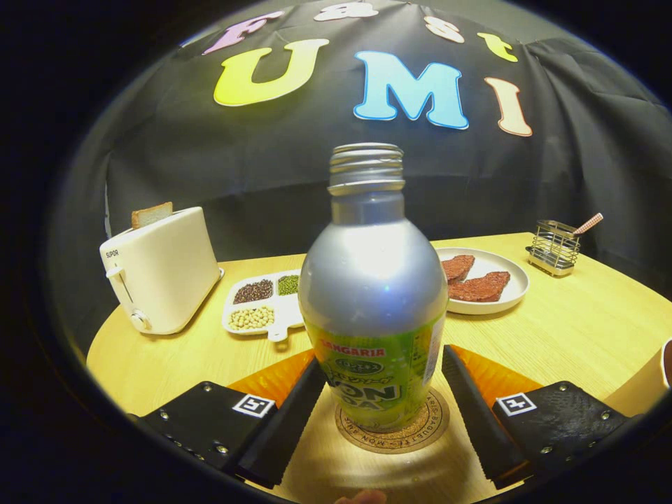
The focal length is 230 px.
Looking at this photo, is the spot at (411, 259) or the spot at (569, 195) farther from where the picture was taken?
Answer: the spot at (569, 195)
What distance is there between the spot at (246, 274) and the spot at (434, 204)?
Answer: approximately 48.8 cm
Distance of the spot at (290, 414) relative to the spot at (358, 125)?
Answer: approximately 57.9 cm
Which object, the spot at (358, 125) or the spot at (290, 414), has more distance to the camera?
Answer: the spot at (358, 125)
